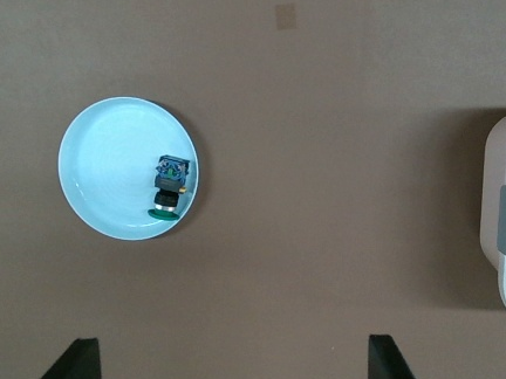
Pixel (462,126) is 0 mm above the tabletop.
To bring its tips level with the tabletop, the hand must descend 419 mm.
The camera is 571 mm above the tabletop.
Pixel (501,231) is 143 mm above the tabletop.
